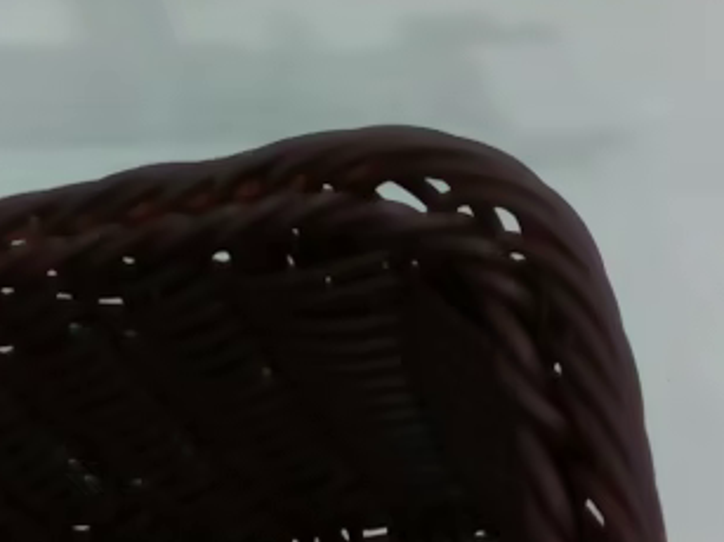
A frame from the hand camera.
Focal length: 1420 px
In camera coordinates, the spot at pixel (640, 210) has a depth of 66.2 centimeters.
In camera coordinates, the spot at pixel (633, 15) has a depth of 76.9 centimeters.
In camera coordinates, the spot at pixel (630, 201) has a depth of 66.3 centimeters.
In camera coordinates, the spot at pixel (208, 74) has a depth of 61.2 centimeters.
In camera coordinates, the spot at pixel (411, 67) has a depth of 67.0 centimeters.
